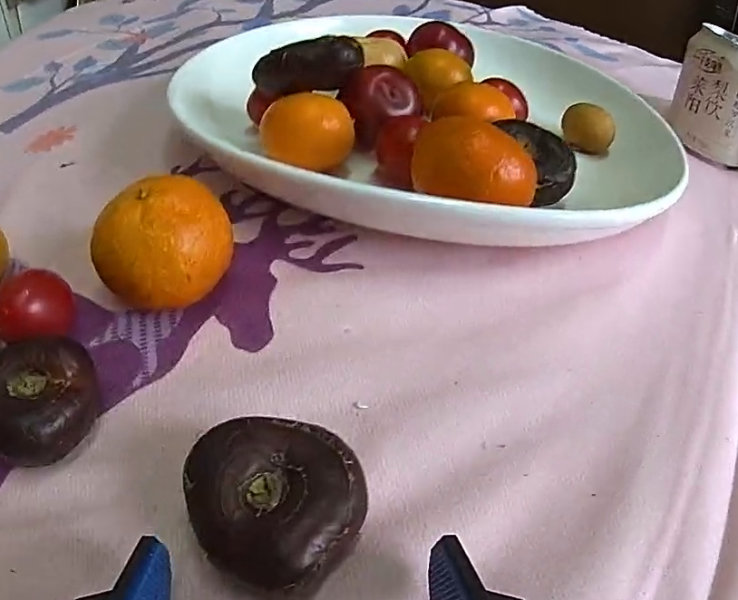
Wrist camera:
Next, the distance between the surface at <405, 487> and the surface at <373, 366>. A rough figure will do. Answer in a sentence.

The real-world distance between the surface at <405, 487> and the surface at <373, 366> is approximately 0.04 m.

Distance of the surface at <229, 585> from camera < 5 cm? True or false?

False.

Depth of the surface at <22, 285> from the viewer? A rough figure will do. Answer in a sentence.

Relative to the camera, the surface at <22, 285> sits at a depth of 0.15 m.

